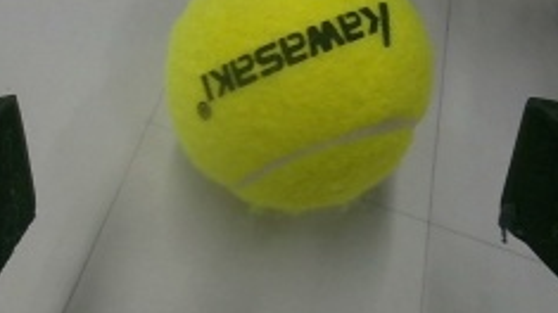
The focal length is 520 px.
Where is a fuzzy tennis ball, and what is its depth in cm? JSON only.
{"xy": [300, 74], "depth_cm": 10.4}
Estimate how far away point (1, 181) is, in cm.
8.4
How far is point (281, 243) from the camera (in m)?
0.148
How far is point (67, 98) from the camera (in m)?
0.158
